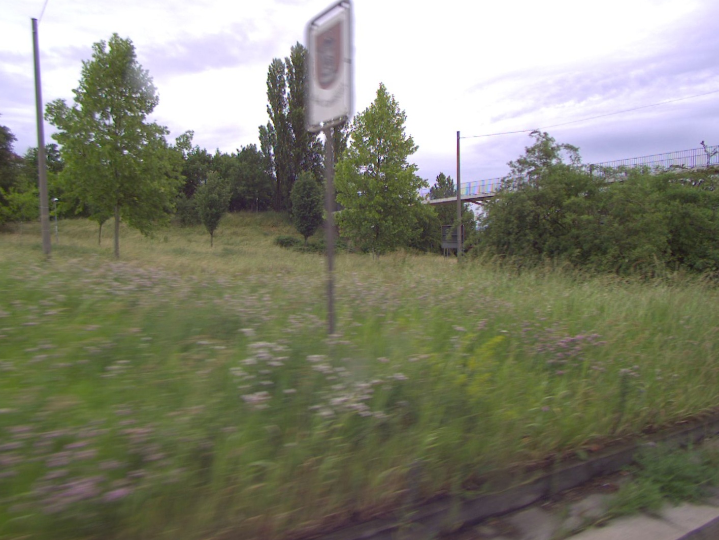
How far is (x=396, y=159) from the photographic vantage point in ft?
119

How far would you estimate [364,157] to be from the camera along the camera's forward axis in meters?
36.4

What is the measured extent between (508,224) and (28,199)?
133 feet

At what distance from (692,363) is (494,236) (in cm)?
794

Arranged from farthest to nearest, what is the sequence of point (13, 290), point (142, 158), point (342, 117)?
point (142, 158) → point (13, 290) → point (342, 117)

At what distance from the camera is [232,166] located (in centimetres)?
6632

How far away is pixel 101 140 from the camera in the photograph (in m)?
23.9

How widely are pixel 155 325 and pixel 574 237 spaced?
446 inches

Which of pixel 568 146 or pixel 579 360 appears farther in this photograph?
pixel 568 146

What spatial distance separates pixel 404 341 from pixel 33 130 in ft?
74.3

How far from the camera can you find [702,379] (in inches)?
189

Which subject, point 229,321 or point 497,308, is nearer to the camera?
point 229,321

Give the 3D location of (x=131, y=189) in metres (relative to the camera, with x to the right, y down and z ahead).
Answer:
(-11.65, -3.96, 24.57)

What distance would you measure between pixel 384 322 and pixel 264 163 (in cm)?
6379

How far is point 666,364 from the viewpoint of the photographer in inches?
199

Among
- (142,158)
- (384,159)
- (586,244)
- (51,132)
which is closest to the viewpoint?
(586,244)

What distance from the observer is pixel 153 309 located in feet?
15.8

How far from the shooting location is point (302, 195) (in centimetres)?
5091

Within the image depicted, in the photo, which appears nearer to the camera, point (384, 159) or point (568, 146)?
point (568, 146)

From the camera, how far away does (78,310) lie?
478cm

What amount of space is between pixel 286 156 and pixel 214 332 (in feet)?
203

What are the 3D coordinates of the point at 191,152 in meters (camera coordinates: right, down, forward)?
(-24.24, -16.23, 69.85)

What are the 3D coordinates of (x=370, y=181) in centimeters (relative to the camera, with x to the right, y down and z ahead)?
(74, -603, 3558)
